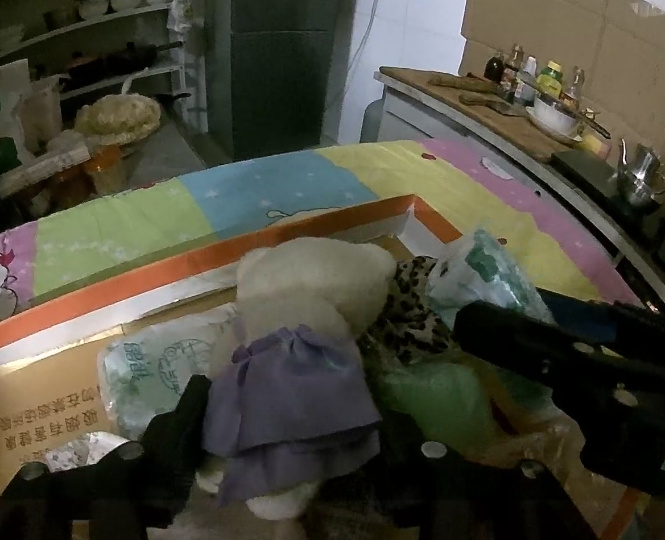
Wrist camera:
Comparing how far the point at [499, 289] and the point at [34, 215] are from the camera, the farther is the point at [34, 215].
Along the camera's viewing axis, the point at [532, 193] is 14 in out.
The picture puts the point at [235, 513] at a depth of 3 in.
